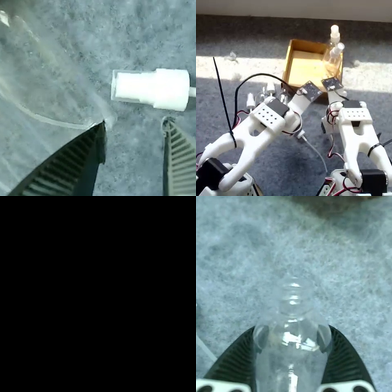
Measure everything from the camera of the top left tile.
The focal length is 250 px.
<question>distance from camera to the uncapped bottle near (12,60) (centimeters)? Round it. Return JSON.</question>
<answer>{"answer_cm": 16}</answer>
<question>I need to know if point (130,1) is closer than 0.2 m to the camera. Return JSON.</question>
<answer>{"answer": true}</answer>
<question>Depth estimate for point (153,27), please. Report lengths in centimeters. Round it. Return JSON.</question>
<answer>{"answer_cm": 14}</answer>
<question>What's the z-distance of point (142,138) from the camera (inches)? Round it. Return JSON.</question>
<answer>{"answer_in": 6}</answer>
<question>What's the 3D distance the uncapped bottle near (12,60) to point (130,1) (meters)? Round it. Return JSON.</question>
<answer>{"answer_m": 0.08}</answer>
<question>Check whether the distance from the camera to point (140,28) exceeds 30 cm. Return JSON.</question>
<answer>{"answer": false}</answer>
